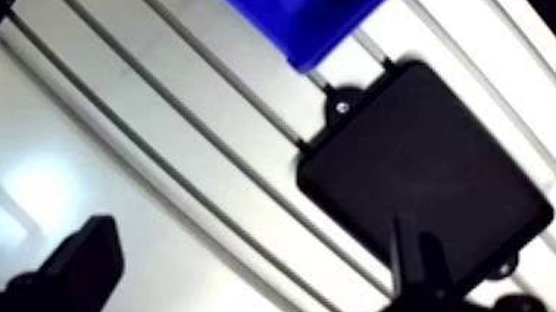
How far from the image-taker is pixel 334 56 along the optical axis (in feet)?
1.488

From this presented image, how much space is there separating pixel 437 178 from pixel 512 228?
9.2 cm

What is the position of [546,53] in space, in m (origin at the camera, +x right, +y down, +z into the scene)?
(0.226, -0.089, 0.435)

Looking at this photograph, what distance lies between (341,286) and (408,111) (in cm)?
18.2

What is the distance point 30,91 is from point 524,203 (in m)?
0.458

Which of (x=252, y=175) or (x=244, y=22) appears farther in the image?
(x=252, y=175)

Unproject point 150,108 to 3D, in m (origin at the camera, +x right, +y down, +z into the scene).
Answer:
(-0.111, -0.041, 0.480)

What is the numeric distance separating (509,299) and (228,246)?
42.3 cm

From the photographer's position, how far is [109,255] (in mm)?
168

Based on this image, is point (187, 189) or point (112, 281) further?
point (187, 189)

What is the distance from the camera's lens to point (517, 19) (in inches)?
16.84

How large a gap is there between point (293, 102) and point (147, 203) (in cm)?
15.9

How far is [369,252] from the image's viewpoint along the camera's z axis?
1.626ft

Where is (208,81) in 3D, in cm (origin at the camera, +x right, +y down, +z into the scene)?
(-5.9, -6.2, 46.8)

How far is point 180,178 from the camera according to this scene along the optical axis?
50.4 centimetres

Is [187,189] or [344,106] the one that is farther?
[187,189]

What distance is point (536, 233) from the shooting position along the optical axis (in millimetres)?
471

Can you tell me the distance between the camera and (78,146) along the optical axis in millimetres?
485

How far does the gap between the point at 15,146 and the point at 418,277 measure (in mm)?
460

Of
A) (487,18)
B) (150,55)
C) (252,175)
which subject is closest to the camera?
(487,18)

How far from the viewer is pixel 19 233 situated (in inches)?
20.53

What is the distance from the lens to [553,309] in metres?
0.522

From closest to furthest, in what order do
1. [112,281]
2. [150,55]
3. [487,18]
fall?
[112,281], [487,18], [150,55]
